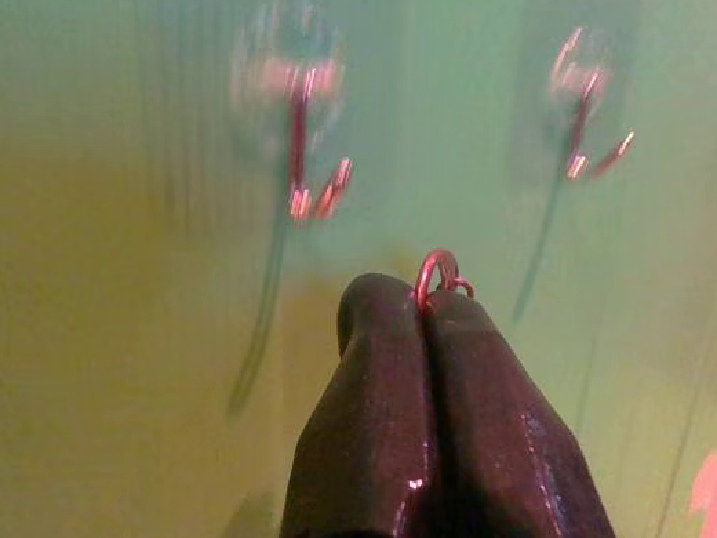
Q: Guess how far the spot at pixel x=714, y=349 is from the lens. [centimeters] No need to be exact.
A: 31 centimeters
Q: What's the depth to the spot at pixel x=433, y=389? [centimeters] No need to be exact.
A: 7 centimeters
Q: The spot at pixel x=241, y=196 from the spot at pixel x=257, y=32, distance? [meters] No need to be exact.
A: 0.03 meters
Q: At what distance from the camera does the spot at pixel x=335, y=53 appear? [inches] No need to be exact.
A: 5 inches
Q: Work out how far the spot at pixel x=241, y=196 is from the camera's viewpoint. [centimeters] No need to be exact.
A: 12 centimeters
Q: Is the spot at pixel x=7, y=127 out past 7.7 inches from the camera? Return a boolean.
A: false
